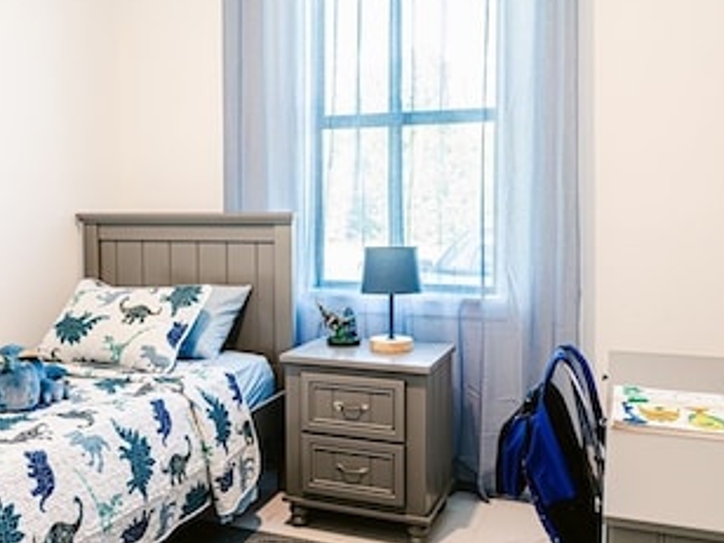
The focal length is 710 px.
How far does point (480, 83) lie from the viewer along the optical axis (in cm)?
287

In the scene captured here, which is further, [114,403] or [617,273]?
[617,273]

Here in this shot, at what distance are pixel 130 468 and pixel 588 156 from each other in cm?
204

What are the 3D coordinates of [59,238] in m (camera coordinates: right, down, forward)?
(-1.40, -0.15, 3.22)

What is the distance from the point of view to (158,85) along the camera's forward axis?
344cm

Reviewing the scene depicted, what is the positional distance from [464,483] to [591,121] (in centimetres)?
158

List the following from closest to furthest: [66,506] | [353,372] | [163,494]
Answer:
1. [66,506]
2. [163,494]
3. [353,372]

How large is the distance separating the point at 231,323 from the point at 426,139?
114 cm

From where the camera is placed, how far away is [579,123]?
9.19 feet

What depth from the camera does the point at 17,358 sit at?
2.20 metres

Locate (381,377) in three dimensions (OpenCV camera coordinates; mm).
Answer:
(67, 376, 2528)

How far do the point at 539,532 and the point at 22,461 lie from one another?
1822 millimetres

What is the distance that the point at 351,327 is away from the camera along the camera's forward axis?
2.85 m

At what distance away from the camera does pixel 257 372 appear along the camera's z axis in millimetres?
2877

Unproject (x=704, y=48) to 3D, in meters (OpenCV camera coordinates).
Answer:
(1.28, -0.84, 2.67)

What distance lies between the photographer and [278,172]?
10.3ft

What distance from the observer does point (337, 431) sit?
261cm

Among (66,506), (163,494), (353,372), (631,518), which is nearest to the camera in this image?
(631,518)

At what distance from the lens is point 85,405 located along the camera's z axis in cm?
216

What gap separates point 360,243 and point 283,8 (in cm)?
110

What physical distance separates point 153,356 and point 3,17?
1543 mm

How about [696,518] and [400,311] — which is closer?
[696,518]
